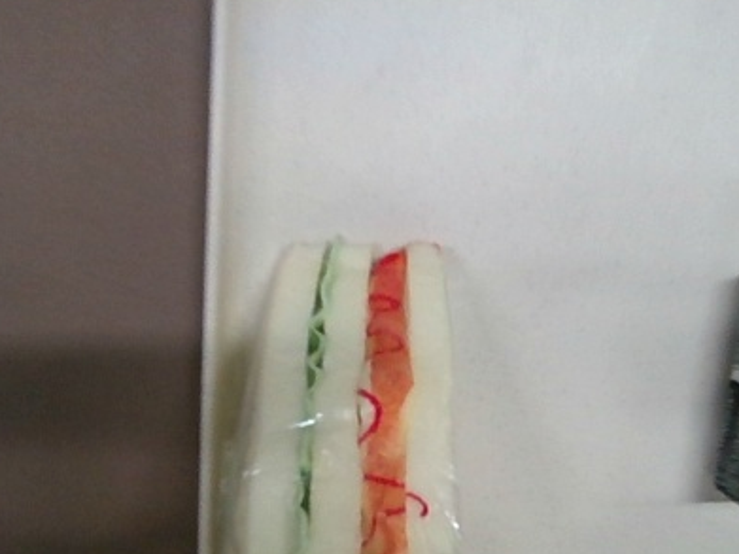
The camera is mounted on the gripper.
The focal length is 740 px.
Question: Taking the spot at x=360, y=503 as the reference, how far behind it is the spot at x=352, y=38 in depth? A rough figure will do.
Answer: 77 mm

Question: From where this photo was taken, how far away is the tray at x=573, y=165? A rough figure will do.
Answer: 232 mm

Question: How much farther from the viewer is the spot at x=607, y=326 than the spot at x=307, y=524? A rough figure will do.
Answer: 91 mm

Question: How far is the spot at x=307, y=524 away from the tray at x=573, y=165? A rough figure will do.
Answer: 143 mm

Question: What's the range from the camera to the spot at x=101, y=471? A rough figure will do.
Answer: 234 mm

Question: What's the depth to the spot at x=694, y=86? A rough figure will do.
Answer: 232 mm

